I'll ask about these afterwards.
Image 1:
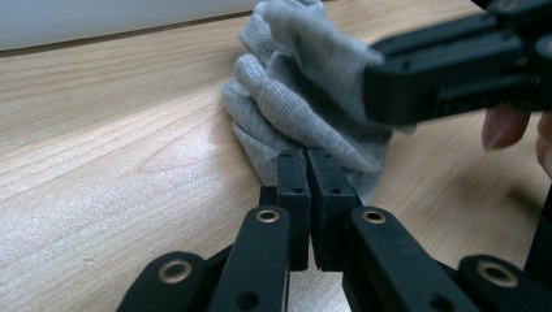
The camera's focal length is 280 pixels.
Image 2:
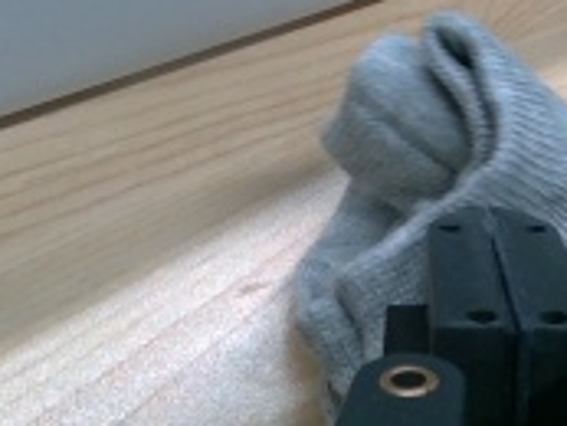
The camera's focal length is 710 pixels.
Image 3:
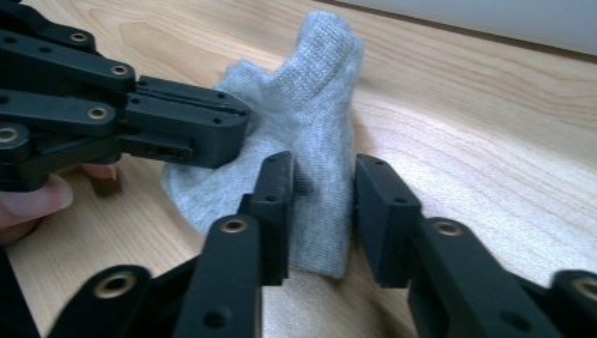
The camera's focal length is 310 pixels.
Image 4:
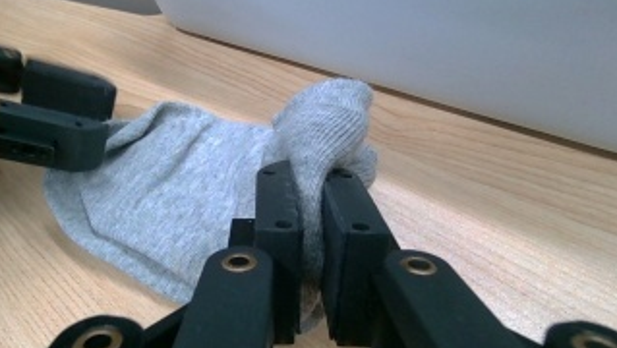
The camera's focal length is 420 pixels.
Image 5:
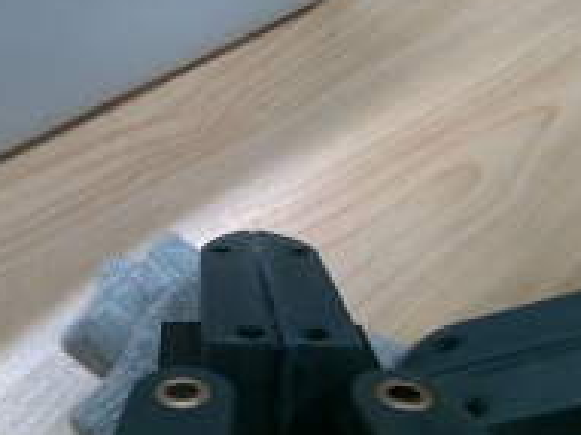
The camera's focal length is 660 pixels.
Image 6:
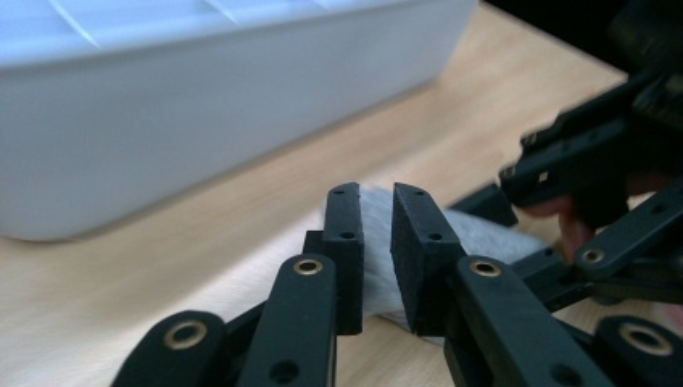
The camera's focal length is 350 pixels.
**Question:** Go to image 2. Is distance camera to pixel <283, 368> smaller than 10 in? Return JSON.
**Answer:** {"estimate": true}

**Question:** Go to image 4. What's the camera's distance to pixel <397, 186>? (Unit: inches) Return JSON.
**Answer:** {"estimate_in": 6.5}

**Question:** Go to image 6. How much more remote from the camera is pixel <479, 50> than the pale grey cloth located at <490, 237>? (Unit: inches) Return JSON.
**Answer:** {"estimate_in": 9.1}

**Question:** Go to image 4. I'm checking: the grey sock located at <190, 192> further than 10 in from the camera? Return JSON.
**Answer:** {"estimate": false}

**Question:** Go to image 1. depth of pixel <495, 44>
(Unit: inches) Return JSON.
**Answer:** {"estimate_in": 3.1}

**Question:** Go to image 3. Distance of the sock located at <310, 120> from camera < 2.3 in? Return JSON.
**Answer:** {"estimate": false}

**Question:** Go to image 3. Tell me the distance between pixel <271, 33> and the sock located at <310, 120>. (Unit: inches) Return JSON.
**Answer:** {"estimate_in": 4.1}

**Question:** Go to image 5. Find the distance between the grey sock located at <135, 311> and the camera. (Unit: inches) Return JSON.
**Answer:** {"estimate_in": 4.4}

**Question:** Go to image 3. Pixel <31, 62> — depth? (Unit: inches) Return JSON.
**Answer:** {"estimate_in": 3.6}

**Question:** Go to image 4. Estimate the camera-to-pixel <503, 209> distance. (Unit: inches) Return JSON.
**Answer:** {"estimate_in": 5.9}

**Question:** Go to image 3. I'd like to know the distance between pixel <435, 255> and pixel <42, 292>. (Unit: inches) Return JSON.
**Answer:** {"estimate_in": 6.4}

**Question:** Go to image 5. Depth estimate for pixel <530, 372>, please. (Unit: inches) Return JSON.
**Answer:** {"estimate_in": 3.3}

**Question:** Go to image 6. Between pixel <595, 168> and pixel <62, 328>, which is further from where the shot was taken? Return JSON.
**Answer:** {"estimate": "pixel <595, 168>"}

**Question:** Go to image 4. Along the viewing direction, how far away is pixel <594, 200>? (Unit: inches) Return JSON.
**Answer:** {"estimate_in": 5.8}

